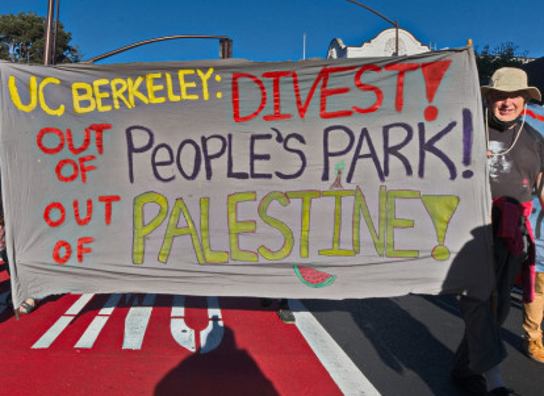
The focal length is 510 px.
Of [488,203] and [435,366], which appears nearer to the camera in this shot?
[488,203]

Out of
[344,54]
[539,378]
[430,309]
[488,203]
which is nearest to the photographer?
[488,203]

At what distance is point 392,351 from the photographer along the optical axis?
420 centimetres

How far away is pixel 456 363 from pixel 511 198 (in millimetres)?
1190

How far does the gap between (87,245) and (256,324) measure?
6.82 feet

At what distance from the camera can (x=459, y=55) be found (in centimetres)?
311

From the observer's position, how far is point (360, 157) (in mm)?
3162

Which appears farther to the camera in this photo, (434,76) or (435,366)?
(435,366)

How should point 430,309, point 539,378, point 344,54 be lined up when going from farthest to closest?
point 344,54 → point 430,309 → point 539,378

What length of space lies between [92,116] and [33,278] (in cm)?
111

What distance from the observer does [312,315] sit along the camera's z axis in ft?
17.0

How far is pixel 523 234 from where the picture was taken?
3.21 meters

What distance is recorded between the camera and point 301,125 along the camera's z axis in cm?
320

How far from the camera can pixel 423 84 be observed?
10.3 ft

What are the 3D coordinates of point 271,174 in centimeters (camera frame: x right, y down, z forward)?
(-1, -15, 321)

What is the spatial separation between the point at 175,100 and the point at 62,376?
1.98 m

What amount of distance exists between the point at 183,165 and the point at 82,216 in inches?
28.7

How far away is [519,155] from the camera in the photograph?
336cm

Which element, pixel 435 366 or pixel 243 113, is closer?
pixel 243 113

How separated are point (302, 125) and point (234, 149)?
453mm

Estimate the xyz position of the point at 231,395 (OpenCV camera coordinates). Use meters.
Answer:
(-0.25, 1.23, 3.18)

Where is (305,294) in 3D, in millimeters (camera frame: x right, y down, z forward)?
(202, 587, 3149)

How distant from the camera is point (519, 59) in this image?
3032 centimetres
